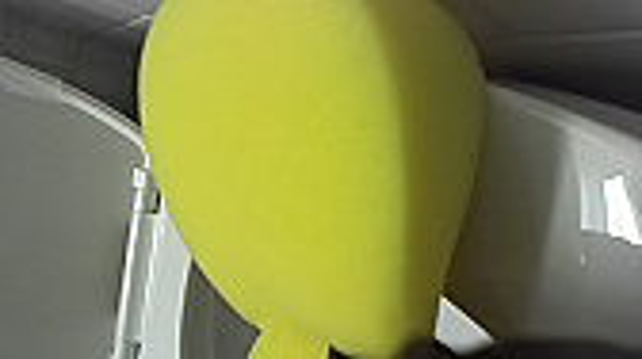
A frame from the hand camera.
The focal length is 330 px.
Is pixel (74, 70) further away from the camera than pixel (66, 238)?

yes

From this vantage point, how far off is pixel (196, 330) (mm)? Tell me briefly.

It's roughly 304 millimeters from the lens.

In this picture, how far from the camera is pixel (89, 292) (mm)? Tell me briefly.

Depth: 320 millimeters.

